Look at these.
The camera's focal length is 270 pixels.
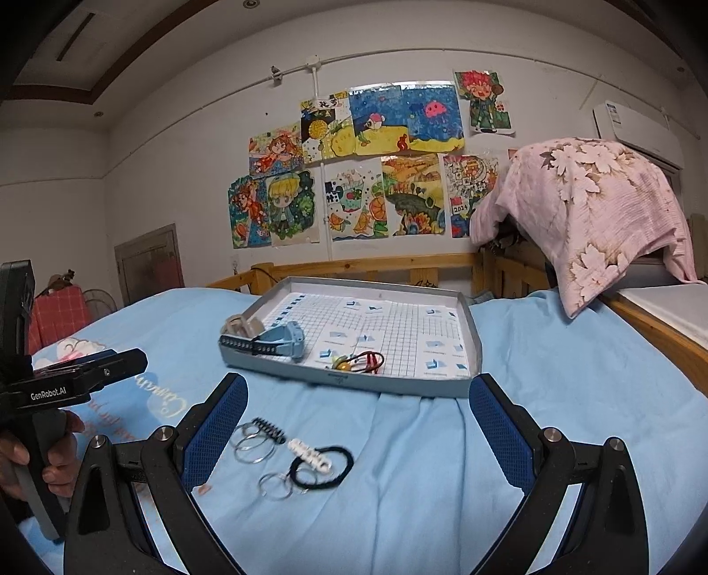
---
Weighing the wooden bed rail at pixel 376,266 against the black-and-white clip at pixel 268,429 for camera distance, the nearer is the black-and-white clip.
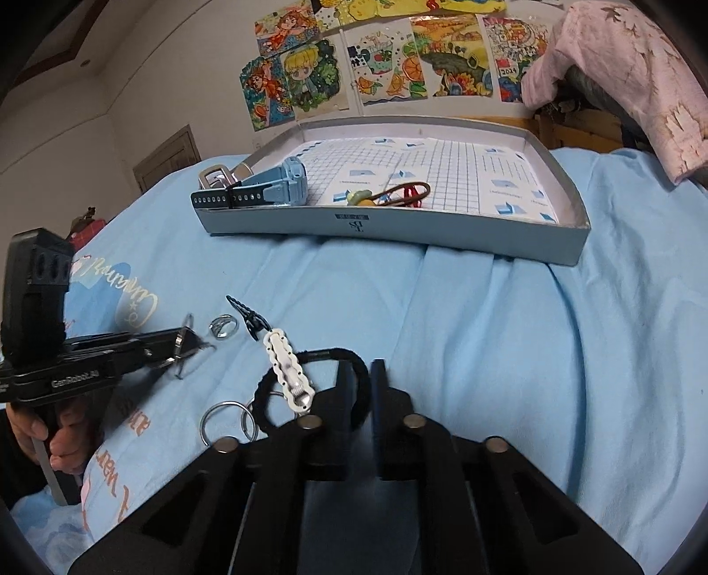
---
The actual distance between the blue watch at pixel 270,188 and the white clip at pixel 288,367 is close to 15.4 cm.
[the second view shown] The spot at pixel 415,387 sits 10.7 cm from the camera.
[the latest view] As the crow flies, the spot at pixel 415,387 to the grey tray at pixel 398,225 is 10.8 cm.
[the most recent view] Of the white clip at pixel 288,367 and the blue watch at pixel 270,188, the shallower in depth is the white clip.
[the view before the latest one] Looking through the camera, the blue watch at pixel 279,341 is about 33.8 cm away.
